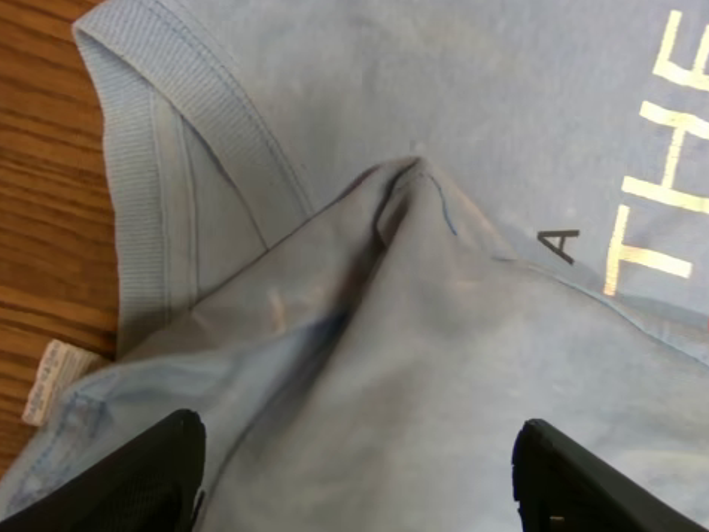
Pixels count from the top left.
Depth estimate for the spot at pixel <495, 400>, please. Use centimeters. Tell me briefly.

That's 15.6cm.

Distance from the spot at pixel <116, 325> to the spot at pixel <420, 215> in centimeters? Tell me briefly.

Roughly 10.1cm in a straight line.

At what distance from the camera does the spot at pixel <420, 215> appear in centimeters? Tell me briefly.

It's 15.5cm away.

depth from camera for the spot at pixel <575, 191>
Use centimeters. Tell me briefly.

16.1cm or so.

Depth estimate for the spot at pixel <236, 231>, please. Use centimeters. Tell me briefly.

The depth is 15.2cm.

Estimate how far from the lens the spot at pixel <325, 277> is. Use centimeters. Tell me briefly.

About 15.5cm from the camera.

